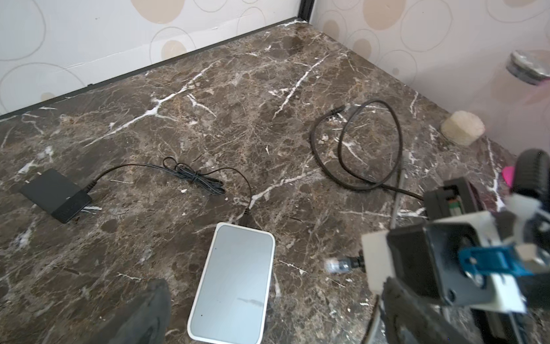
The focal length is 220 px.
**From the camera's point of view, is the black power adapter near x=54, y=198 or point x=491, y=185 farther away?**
Point x=491, y=185

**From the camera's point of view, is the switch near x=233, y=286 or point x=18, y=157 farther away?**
Point x=18, y=157

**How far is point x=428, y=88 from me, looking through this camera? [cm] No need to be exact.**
56 cm

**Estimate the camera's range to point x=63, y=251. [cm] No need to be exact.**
24 cm

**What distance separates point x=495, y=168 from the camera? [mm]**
426 mm

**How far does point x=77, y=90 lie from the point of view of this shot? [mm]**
381 mm

